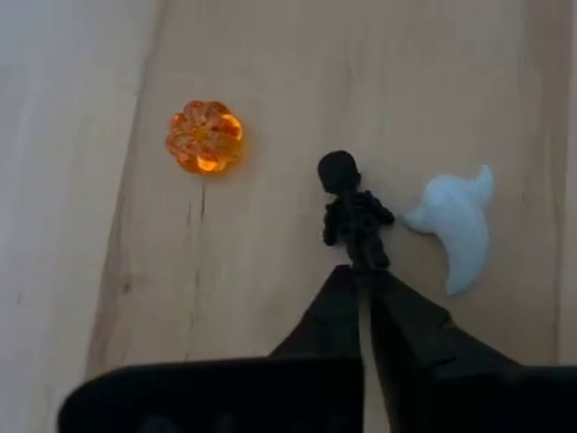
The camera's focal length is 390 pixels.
[request] Across and up/down, how far is the translucent orange pumpkin from where the TCP is pointing, in m?
[reply] left 0.052; up 0.039
[request] Across and up/down, how far is the smooth white ghost from where the TCP is pointing, in m?
[reply] right 0.021; up 0.017
[request] How far ahead of the fingertips is the translucent orange pumpkin, measured along the gripper's pointing direction, in m?
[reply] 0.023
[request] How much does the wrist need to advance for the fingertips to be even with the smooth white ghost, in m?
[reply] 0.005
